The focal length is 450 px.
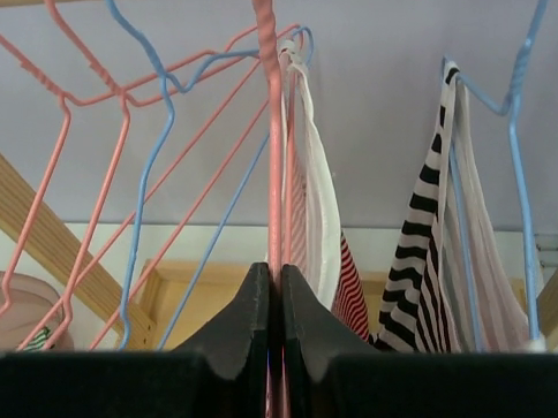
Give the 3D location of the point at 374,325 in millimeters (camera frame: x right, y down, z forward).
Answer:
(141, 172, 663)

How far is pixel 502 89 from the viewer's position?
0.519m

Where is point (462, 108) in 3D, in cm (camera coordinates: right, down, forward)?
(14.7, -8.0, 35.9)

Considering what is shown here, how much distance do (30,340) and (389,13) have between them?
2.148ft

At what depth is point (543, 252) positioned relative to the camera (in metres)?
0.718

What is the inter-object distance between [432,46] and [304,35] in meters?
0.139

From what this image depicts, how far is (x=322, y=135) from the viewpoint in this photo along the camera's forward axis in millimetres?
614

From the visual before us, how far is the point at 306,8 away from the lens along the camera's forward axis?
18.41 inches

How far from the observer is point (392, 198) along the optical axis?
707 mm

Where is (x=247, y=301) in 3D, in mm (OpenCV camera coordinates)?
(-8, 22, 108)

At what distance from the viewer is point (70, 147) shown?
69.7 cm

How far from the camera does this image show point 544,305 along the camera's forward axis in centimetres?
44.6

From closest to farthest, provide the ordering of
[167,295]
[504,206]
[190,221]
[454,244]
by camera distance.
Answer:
[454,244], [504,206], [167,295], [190,221]

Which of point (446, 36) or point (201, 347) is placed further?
point (446, 36)

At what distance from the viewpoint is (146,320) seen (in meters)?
0.684

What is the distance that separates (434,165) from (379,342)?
281 mm

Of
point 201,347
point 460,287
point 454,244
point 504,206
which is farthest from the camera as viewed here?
point 504,206

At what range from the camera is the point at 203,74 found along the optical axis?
545 mm

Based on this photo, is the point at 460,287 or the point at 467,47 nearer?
the point at 460,287

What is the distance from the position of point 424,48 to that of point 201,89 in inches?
10.63

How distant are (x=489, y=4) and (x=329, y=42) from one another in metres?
0.162

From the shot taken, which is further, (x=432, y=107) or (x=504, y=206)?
(x=504, y=206)

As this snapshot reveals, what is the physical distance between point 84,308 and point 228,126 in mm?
410
